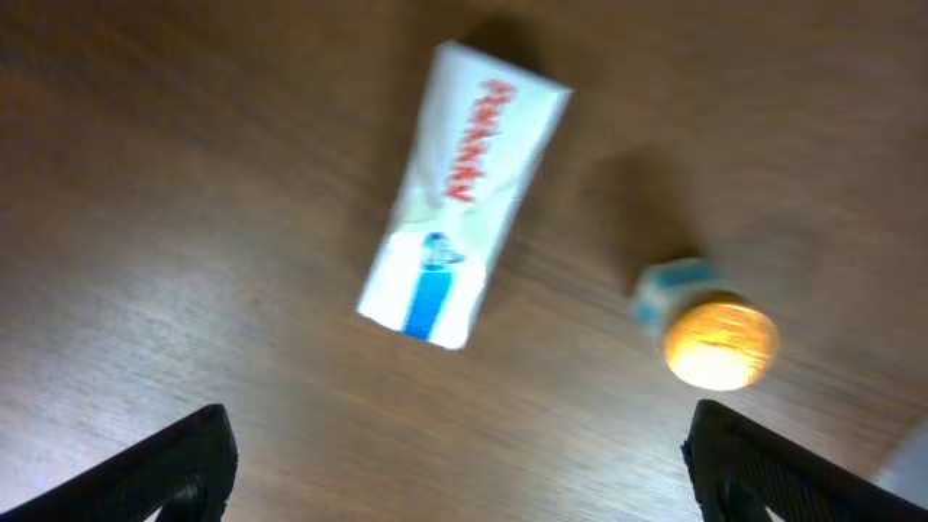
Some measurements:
Forward distance along the gripper's axis, fingertips to the gold lid (inches)? Round it.
=> About 3 in.
Sideways adjustment for the gold lid (inches)? Round it.
=> Right 4 in.
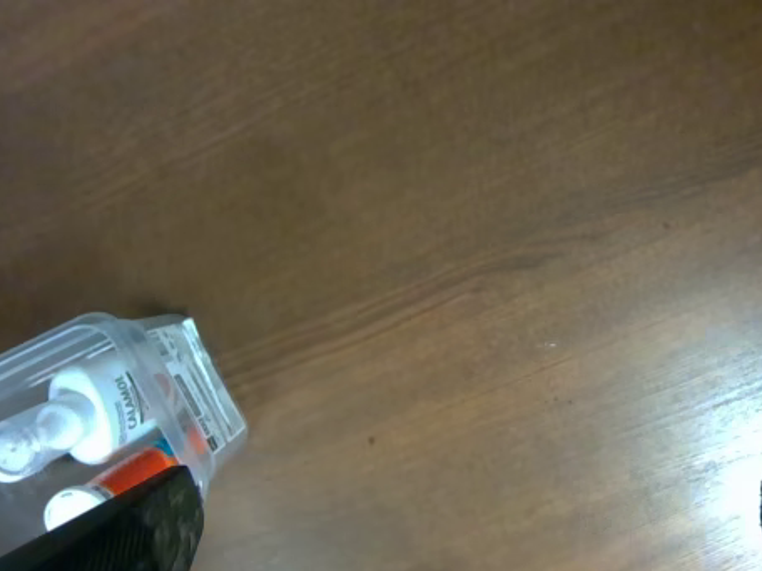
Forward distance along the gripper's axis, fingertips to the white bottle (inches)? Round it.
=> About 7 in.
Sideways adjustment for the container located at (142,356) (inches)? Round it.
=> Left 8 in.
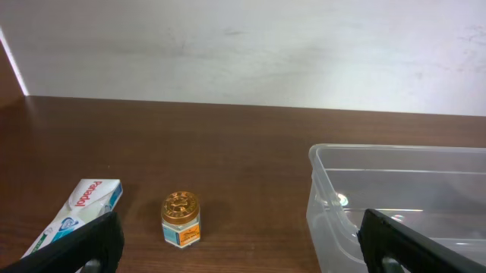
Forward distance along the gripper's axis, fingertips to the gold lid (inches)? Round it.
=> About 5 in.
Sideways adjustment for the box located at (92,201) (inches)? Round it.
=> Left 7 in.
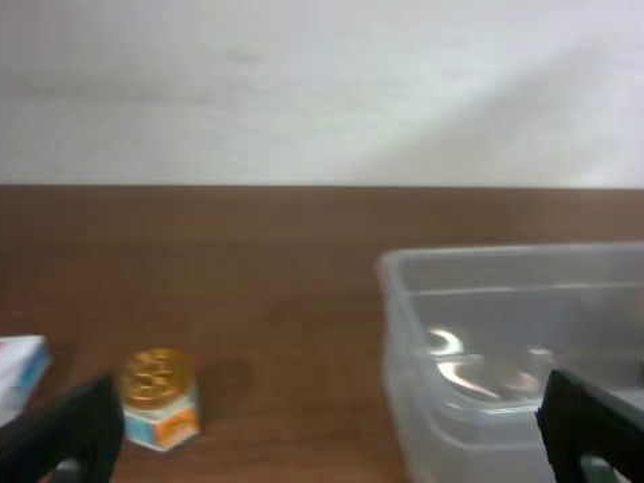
Forward distance along the gripper's axis, fingertips to the gold lid (inches)? Round it.
=> About 5 in.
Sideways adjustment for the container located at (505,313) (inches)? Round it.
=> Right 5 in.
